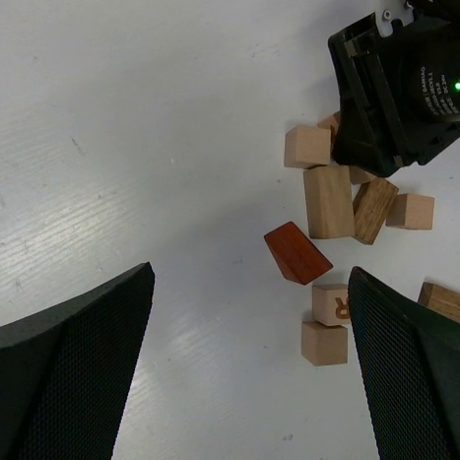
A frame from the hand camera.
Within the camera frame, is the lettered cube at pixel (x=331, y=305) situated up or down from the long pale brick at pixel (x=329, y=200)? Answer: down
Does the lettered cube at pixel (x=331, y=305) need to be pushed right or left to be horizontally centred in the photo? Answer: left
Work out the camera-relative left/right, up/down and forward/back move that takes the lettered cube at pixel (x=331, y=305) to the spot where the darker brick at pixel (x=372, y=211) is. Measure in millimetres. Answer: right by 42; up by 79; forward by 28
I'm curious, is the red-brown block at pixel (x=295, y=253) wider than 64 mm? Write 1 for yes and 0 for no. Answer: 0
